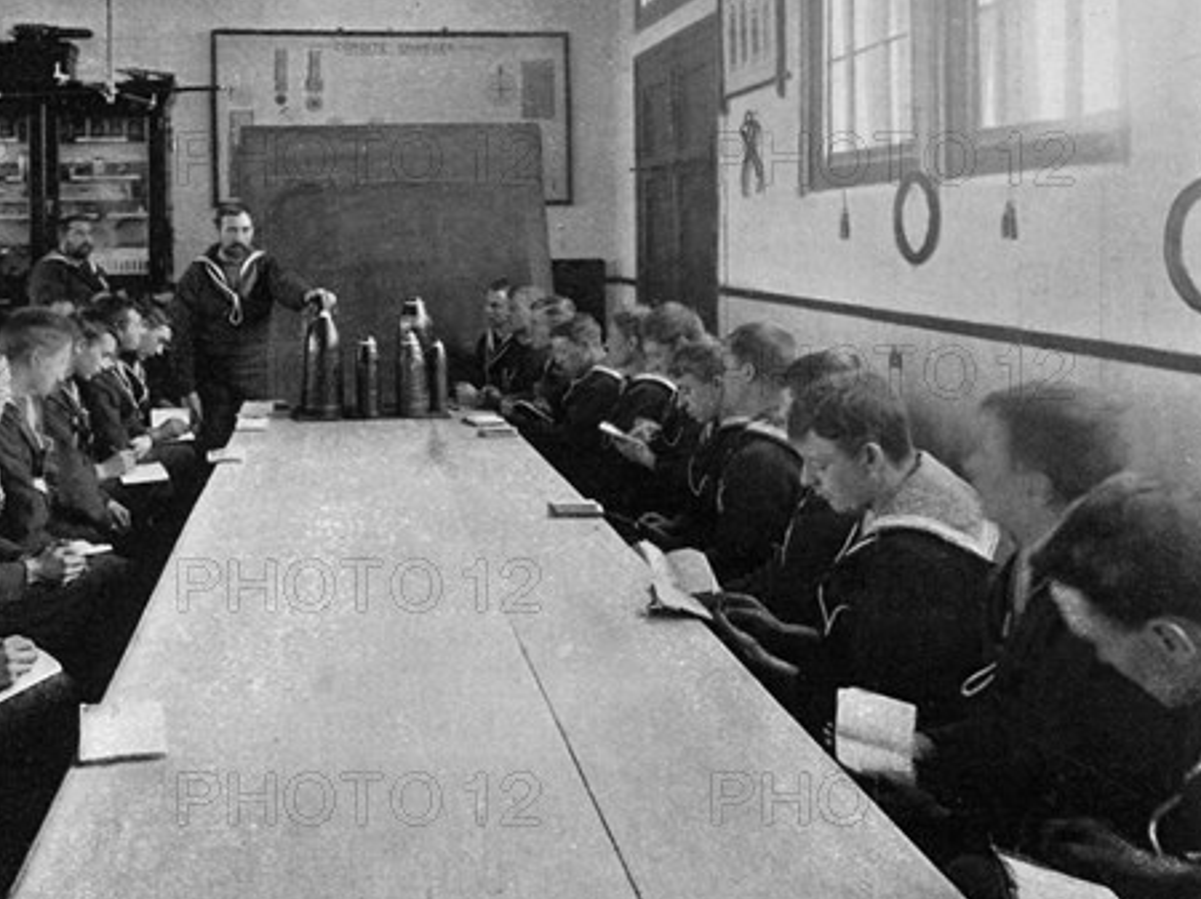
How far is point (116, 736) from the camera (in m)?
1.63
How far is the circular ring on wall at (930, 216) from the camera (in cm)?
428.5
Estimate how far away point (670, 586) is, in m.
2.57
